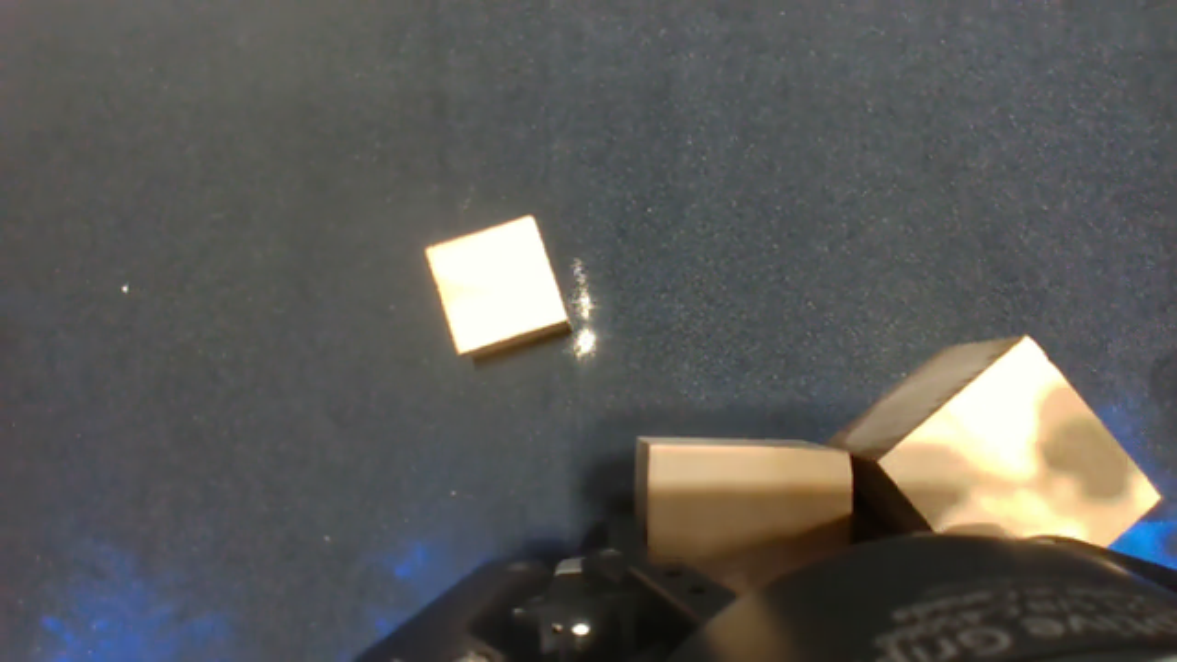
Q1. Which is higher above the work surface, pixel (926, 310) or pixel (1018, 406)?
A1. pixel (1018, 406)

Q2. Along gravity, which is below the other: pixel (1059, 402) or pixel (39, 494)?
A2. pixel (39, 494)

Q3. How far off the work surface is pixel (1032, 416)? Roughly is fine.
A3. about 5 centimetres

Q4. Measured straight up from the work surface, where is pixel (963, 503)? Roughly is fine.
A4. about 5 centimetres

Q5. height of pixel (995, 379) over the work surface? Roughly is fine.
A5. about 5 centimetres

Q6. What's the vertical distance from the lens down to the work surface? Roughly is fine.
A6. about 25 centimetres

